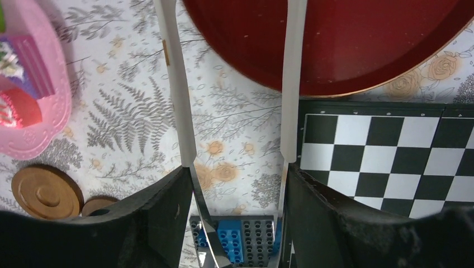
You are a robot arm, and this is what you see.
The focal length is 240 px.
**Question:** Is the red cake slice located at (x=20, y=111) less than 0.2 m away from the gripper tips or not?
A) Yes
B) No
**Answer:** B

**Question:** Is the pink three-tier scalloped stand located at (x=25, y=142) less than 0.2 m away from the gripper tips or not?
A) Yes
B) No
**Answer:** B

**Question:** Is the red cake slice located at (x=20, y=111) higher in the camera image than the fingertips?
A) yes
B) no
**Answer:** A

